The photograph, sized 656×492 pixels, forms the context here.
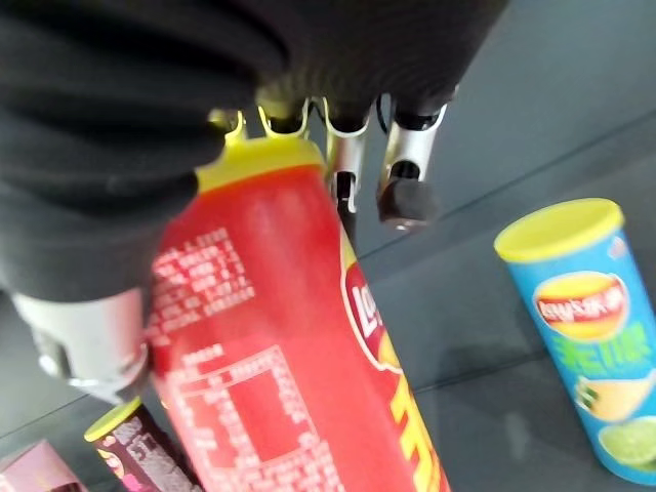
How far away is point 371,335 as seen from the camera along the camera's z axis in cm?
10.0

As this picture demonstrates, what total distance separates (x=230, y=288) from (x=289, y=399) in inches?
1.35

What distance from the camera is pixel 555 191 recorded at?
370mm

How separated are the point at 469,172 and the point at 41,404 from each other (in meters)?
0.87

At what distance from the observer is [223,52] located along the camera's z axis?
48mm

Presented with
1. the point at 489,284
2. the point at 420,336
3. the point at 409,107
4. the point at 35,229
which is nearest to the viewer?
the point at 35,229

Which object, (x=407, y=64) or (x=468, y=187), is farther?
(x=468, y=187)

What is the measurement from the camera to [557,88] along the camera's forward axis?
0.34m

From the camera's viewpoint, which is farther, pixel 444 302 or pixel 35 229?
pixel 444 302

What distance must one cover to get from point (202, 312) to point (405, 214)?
0.07 meters

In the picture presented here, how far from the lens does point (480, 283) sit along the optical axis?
0.43m

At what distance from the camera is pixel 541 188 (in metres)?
0.37

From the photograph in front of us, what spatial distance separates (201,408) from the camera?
3.50 inches

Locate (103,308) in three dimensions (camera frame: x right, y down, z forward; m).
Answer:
(-0.043, 0.009, 0.066)

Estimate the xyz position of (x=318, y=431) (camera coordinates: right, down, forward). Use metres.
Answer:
(0.002, 0.047, 0.089)

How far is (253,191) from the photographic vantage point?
0.09 m

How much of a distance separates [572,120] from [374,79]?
0.40m

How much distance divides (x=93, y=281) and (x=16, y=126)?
0.03m

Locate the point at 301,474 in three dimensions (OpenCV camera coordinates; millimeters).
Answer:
(-3, 58, 89)

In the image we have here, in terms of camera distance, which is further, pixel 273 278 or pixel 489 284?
pixel 489 284

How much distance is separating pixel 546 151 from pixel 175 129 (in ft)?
1.41

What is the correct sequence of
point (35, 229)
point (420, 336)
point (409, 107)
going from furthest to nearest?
point (420, 336) > point (409, 107) > point (35, 229)

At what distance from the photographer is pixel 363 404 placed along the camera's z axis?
93 mm
